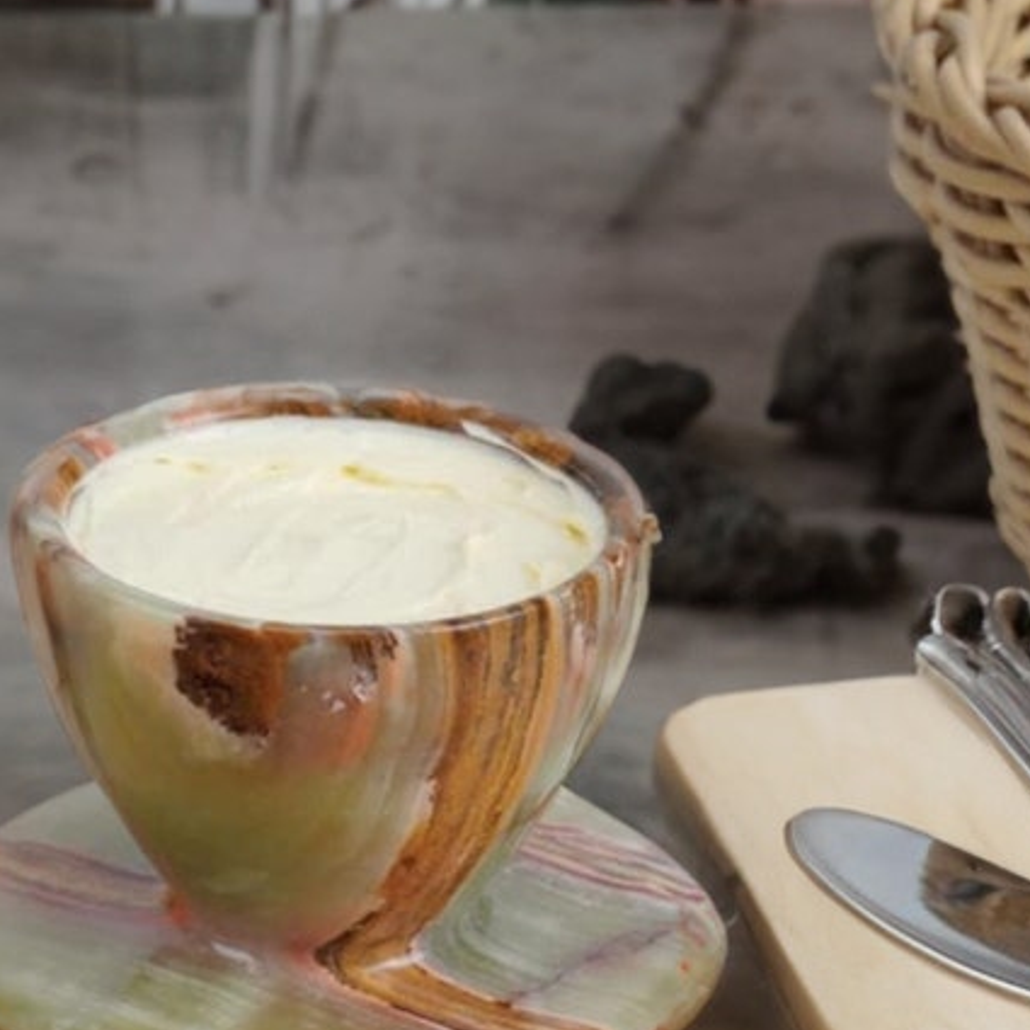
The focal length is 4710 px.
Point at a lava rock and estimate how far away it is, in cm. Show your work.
Pixel: (721, 502)
Edges: (585, 388), (876, 602)
Size in pixels = √((876 - 585)² + (602 - 388)²) = 361 px
True size ≈ 6.2 cm
Distance from the camera = focal length · true size / size in pixels = 4710 · 6.2 / 361 = 80.9 cm
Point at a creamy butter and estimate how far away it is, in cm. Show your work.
Pixel: (333, 522)
Edges: (66, 512), (604, 527)
Size in pixels = √((604 - 66)² + (527 - 512)²) = 538 px
True size ≈ 7.4 cm
Distance from the camera = focal length · true size / size in pixels = 4710 · 7.4 / 538 = 64.8 cm
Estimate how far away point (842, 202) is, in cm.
100.9
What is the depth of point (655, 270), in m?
0.970
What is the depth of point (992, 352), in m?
0.746
